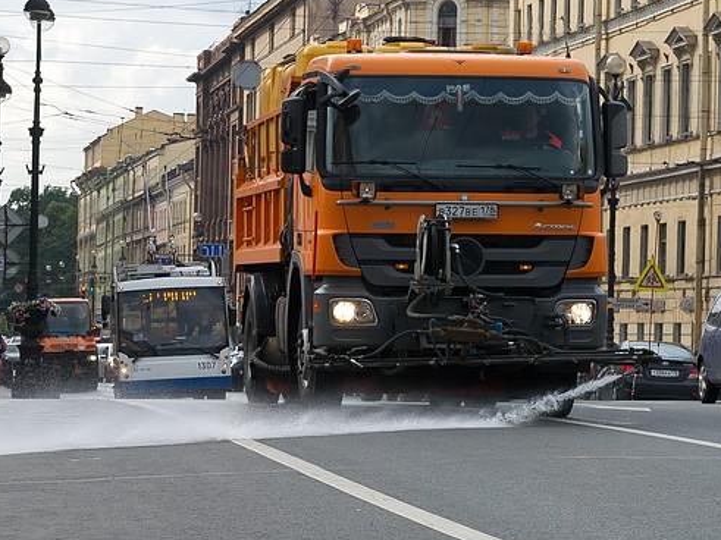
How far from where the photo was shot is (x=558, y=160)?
22.1m

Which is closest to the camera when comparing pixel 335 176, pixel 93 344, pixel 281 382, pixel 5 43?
pixel 335 176

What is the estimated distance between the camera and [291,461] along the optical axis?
58.2 feet

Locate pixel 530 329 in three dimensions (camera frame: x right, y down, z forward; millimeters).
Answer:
(1496, 524, 22069)

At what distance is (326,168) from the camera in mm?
21664

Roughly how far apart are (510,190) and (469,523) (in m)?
9.19

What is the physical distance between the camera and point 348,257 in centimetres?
2164

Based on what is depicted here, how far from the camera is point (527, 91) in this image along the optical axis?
2218 centimetres

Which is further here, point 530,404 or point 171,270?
point 171,270

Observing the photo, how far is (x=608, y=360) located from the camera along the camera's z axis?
71.9 ft

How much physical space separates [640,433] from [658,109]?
57532 mm

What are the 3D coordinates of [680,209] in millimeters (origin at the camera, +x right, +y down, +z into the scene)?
(9582, -1827, 75477)

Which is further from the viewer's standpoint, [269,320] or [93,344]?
[93,344]

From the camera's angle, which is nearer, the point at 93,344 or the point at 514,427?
the point at 514,427

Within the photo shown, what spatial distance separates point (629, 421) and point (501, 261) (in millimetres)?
2941

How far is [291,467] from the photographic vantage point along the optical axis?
17.1 m

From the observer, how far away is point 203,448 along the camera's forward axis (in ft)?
63.7

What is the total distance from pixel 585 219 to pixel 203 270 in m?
38.5

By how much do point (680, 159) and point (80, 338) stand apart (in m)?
19.4

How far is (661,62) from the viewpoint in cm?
7759

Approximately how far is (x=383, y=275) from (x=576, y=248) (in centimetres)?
175

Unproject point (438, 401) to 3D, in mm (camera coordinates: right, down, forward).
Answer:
(768, 1300, 24747)

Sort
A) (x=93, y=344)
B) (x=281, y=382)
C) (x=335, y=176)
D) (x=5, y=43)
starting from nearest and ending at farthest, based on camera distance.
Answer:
(x=335, y=176) < (x=281, y=382) < (x=5, y=43) < (x=93, y=344)
